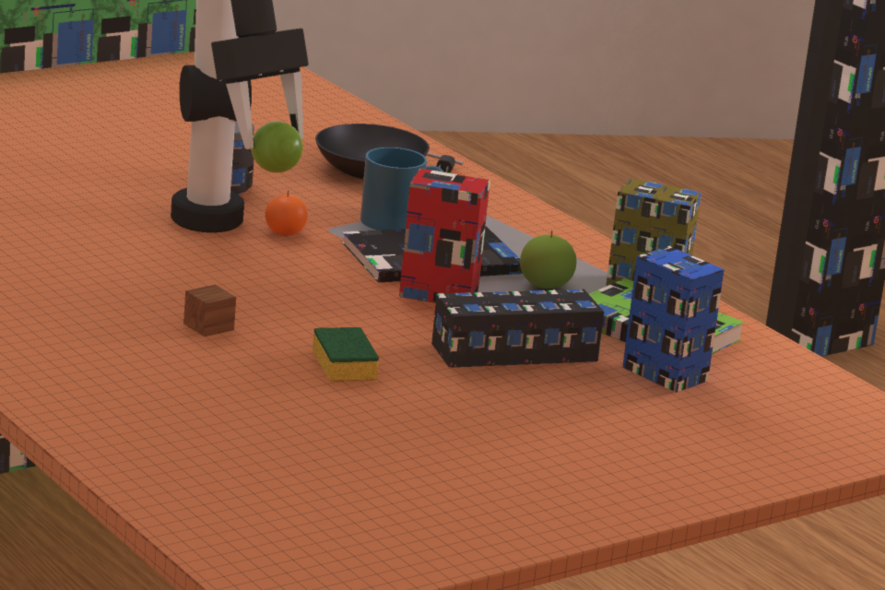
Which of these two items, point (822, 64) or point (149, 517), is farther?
point (822, 64)

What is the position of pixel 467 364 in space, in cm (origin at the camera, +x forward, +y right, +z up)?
(355.0, 3.3, -9.2)

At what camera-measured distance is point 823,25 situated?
526.4cm

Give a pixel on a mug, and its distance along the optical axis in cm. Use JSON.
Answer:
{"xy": [389, 186], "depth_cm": 395.3}

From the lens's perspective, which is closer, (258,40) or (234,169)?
(258,40)

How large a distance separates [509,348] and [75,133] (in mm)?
1015

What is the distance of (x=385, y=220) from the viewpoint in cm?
397.4

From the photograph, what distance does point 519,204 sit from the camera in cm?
414.4

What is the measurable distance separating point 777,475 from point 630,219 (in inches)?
23.08

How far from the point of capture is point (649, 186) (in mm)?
3820

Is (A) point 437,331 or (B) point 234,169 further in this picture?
(B) point 234,169

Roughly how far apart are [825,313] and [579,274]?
1.799 meters

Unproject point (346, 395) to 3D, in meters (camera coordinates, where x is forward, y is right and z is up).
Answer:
(3.434, -0.123, -0.128)

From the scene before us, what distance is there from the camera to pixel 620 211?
3.797 m

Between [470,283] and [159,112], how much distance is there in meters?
0.872

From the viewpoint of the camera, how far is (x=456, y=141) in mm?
6691

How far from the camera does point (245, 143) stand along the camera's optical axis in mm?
3549

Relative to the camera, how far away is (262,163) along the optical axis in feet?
11.650
